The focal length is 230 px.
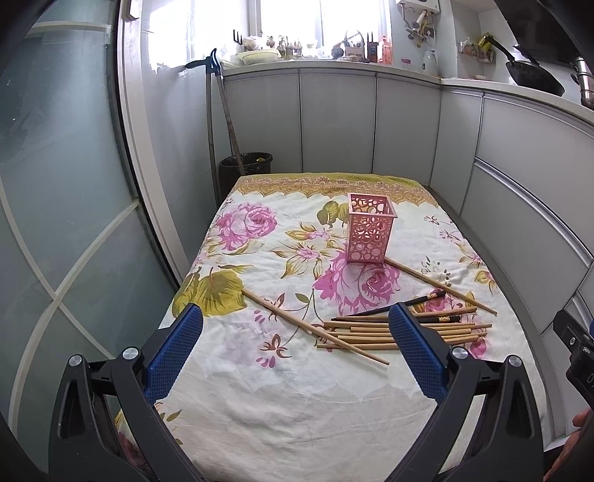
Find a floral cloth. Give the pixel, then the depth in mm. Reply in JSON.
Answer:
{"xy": [259, 389], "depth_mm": 220}

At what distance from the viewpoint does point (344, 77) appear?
3.041 feet

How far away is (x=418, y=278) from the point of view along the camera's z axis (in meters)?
0.35

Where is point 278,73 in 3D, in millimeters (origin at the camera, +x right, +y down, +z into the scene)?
(-96, -861, 927)

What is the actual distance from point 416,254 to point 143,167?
1.843ft

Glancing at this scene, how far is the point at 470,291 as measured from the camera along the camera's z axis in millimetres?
310

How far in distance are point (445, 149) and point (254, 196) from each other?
3.599 ft

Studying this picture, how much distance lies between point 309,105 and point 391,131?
18.49 inches

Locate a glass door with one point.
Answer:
(55,222)

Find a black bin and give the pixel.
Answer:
(245, 172)

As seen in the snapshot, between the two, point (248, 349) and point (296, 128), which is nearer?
point (248, 349)

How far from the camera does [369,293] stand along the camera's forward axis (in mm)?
336

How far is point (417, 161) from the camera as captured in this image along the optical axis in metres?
1.17

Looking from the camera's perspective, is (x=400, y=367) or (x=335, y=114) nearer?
(x=400, y=367)

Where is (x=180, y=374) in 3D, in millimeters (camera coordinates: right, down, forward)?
(-145, 164, 224)

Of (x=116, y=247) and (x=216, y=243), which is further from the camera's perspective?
(x=216, y=243)

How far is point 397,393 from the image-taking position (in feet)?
0.67

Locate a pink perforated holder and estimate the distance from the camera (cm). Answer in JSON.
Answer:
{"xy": [369, 233], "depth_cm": 35.5}

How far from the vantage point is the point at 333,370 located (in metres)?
0.24

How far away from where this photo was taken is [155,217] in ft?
1.35

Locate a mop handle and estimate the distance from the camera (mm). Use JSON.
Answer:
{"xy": [228, 122], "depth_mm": 723}

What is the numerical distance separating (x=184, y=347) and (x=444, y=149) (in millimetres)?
1396
